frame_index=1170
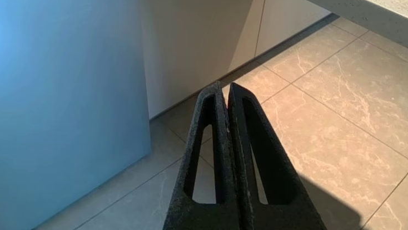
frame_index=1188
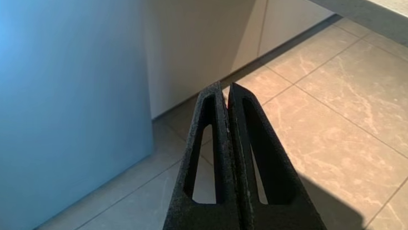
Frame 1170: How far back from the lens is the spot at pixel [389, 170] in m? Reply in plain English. The scene depth at the spot at pixel [389, 170] is 1.32 m.
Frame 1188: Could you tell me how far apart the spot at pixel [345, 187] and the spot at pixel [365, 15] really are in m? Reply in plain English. Going straight from the spot at pixel [345, 187] to the spot at pixel [365, 15] covers 0.87 m.
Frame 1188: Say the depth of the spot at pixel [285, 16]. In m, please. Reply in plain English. Relative to the camera, the spot at pixel [285, 16] sits at a depth of 1.54 m.
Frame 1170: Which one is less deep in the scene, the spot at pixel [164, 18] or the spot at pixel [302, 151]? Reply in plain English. The spot at pixel [164, 18] and the spot at pixel [302, 151] differ in depth, and the closer of them is the spot at pixel [164, 18].
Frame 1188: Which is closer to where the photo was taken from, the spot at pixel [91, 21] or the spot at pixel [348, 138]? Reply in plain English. Of the spot at pixel [348, 138] and the spot at pixel [91, 21], the one nearer the lens is the spot at pixel [91, 21].
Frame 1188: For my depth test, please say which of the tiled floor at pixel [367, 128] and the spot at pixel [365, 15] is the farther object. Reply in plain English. Ranking the tiled floor at pixel [367, 128] and the spot at pixel [365, 15] by depth, the farther comes out as the tiled floor at pixel [367, 128].
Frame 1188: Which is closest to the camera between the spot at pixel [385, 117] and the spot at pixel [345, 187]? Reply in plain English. The nearer to the camera, of the spot at pixel [385, 117] and the spot at pixel [345, 187], is the spot at pixel [345, 187].
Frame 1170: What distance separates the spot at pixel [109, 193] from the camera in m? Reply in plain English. In camera coordinates, the spot at pixel [109, 193] has a depth of 1.21 m.
